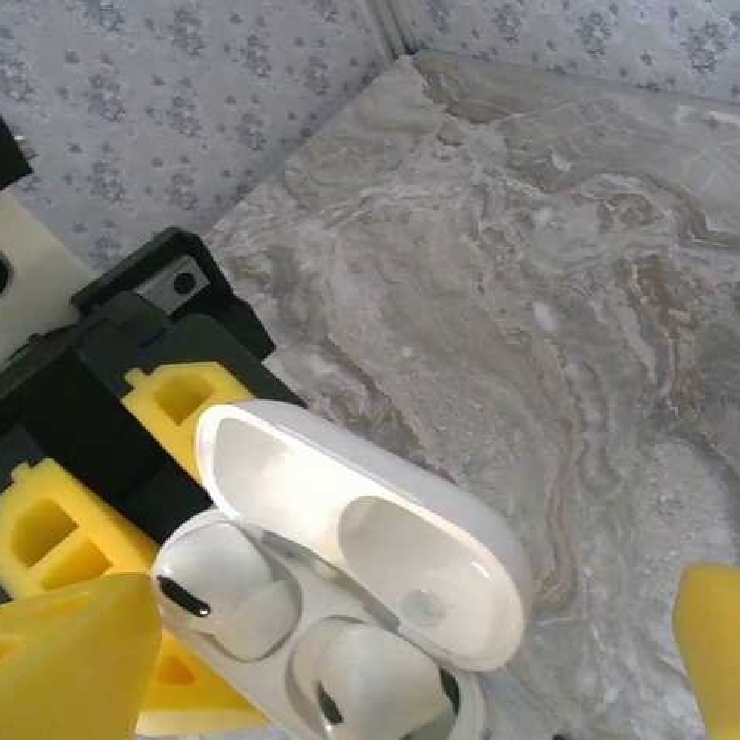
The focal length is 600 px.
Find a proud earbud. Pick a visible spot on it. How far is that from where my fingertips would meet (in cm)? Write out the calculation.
Where the fingertips would meet: at (417, 598), depth ≈ 9.3 cm
Proud earbud: at (211, 571), depth ≈ 8.6 cm
Forward = object depth - fingertip depth = 8.6 - 9.3 = -0.7 cm
Right of the fingertips ≈ -2.9 cm
Down from the fingertips ≈ -0.7 cm
Distance = sqrt(forward^2 + right^2 + down^2) = sqrt((-0.7)^2 + (-2.9)^2 + (-0.7)^2) = 3.1 cm
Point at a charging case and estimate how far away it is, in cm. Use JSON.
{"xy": [380, 543], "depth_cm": 8.3}
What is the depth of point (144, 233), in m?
0.727
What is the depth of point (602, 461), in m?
0.386
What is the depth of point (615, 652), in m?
0.325
